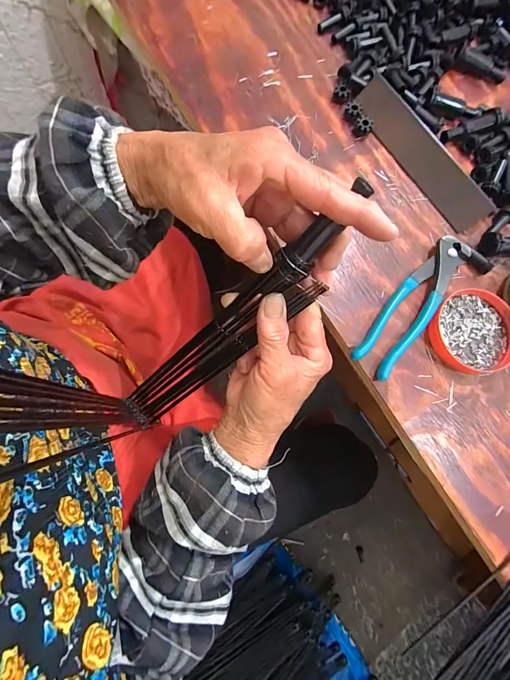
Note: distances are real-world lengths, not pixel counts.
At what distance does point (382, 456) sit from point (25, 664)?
3.516 ft

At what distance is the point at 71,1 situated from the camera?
22.23 inches

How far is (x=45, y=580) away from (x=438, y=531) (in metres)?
1.150

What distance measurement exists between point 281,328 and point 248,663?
2.892ft

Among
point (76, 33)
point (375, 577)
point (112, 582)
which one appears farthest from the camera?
point (375, 577)

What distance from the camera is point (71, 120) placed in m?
0.203

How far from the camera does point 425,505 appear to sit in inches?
39.93

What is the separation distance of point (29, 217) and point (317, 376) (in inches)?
9.27

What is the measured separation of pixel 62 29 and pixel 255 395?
0.788 metres

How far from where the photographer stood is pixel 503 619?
10.42 inches

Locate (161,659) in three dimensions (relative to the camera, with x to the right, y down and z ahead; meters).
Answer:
(-0.062, 0.212, 0.219)

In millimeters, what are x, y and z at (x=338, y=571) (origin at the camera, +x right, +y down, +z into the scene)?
(248, 685, 976)

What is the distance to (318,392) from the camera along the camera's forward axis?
1142 mm

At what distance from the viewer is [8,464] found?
0.171 m

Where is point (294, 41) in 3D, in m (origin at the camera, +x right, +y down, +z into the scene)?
(0.048, -0.363, 0.400)

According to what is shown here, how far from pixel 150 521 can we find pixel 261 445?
0.105 metres

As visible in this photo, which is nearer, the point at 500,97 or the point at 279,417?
the point at 279,417

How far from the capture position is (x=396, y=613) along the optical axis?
0.928 meters

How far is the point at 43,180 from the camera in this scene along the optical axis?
7.98 inches

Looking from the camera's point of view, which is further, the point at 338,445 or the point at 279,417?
the point at 338,445

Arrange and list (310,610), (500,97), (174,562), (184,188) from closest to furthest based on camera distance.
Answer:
(184,188) < (174,562) < (500,97) < (310,610)

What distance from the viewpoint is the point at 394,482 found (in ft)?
3.433
